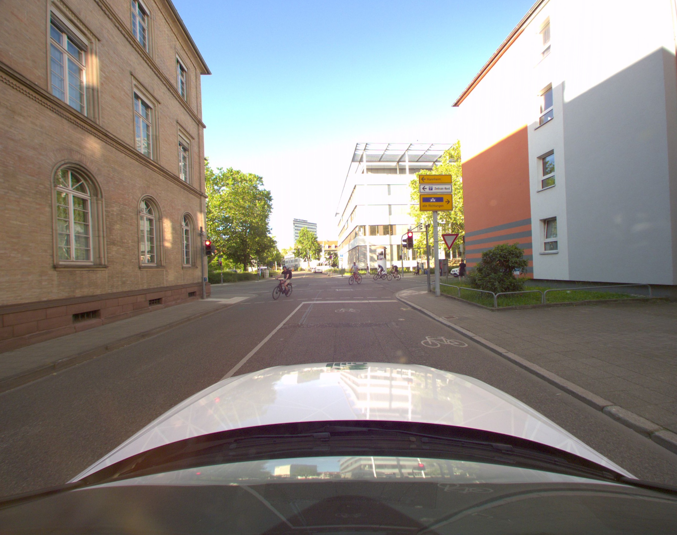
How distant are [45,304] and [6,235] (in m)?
1.70

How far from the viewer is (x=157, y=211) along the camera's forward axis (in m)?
10.7

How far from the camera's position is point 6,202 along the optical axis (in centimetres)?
542

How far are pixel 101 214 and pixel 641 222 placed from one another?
16657 mm

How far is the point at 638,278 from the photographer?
794cm

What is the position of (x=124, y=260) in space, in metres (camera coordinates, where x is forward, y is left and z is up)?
(8.65, 7.48, 0.18)

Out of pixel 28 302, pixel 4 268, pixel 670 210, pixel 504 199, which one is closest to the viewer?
pixel 4 268

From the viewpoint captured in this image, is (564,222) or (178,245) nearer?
(564,222)

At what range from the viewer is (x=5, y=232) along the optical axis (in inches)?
211

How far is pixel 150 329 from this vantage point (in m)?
7.15

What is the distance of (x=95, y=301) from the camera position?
7.39 meters

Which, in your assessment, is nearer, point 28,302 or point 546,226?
point 28,302

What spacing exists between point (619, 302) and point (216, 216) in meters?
32.7

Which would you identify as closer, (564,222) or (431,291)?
(564,222)

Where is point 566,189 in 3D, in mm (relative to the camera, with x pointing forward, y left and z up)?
(10095, -8912, 3000)

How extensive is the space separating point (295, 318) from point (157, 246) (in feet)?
24.6

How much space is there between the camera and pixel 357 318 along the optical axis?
25.1ft

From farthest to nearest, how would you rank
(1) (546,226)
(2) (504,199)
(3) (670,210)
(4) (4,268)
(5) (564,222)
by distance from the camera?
(2) (504,199)
(1) (546,226)
(5) (564,222)
(3) (670,210)
(4) (4,268)

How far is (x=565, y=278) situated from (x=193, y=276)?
1730 centimetres

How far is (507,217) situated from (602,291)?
6.11 m

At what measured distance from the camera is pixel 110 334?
21.3ft

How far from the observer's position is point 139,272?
9.34 metres

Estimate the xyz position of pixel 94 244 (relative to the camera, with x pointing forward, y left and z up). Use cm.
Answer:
(774, 759, 63)
